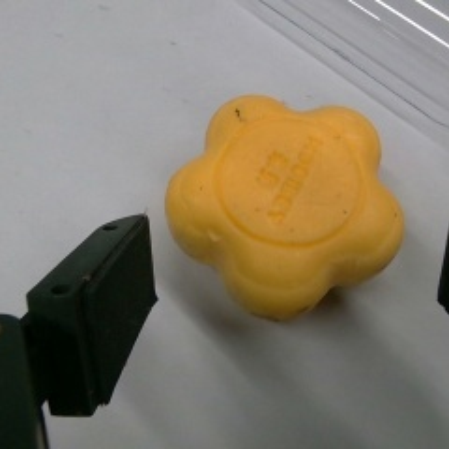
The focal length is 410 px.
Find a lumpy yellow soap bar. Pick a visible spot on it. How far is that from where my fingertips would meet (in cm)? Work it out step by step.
Where the fingertips would meet: pixel (293, 248), depth ~ 11.2 cm
Lumpy yellow soap bar: pixel (285, 212), depth ~ 10.2 cm
Forward = object depth - fingertip depth = 10.2 - 11.2 = -1.0 cm
Right of the fingertips ~ -0.3 cm
Down from the fingertips ~ -1.0 cm
Distance = sqrt(forward**2 + right**2 + down**2) = sqrt((-1.0)**2 + (-0.3)**2 + (-1.0)**2) = 1.4 cm
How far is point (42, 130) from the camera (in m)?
0.150
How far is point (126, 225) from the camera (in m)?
0.086
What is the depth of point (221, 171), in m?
0.107
